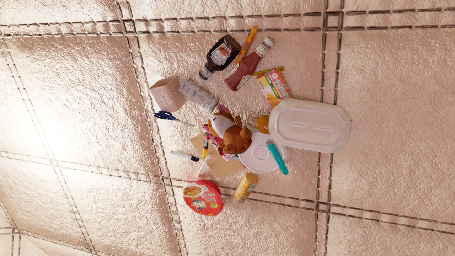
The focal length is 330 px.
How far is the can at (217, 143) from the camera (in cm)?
125.6
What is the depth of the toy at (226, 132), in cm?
115.4
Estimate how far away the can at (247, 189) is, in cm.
133.4
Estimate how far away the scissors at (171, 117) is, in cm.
126.0
